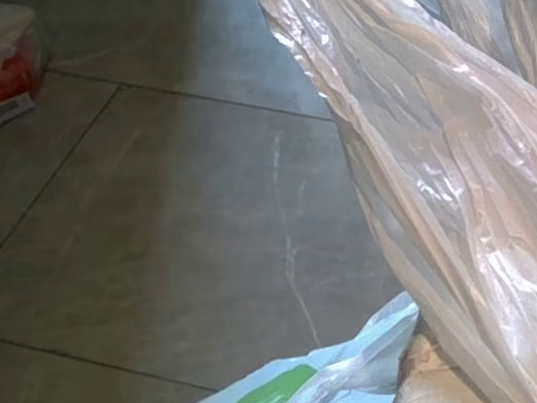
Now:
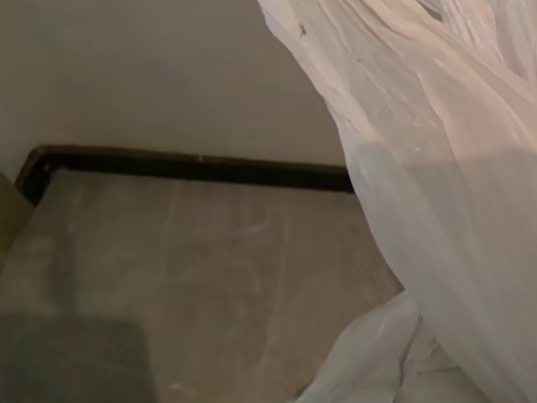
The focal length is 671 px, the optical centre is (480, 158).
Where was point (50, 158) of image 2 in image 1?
out of view
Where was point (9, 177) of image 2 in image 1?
out of view
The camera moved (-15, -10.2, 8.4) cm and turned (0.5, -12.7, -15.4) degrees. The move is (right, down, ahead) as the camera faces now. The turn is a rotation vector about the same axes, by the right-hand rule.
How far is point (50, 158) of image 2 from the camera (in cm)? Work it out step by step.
Same point in image 1: out of view, so can't triangulate
Depth ~ 90.0 cm
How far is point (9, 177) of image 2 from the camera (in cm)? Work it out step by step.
Same point in image 1: out of view, so can't triangulate
Depth ~ 85.9 cm
